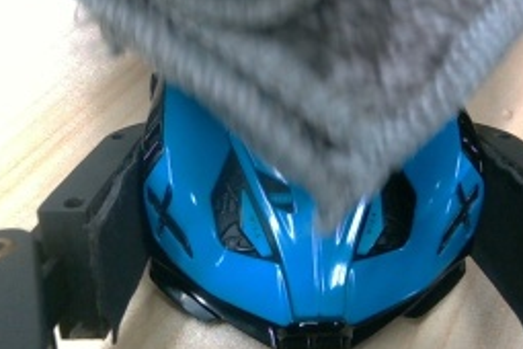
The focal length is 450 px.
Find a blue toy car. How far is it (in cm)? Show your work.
Position in the image: (306, 286)
Endpoints: (145, 208), (471, 242)
Apparent size = sqrt((471 - 145)^2 + (242 - 208)^2) = 328 px
Actual size ≈ 5.6 cm
Distance from the camera = focal length * actual size / apparent size = 450 * 5.6 / 328 = 7.7 cm
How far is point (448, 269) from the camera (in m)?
0.076
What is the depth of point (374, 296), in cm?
7.2
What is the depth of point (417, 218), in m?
0.074
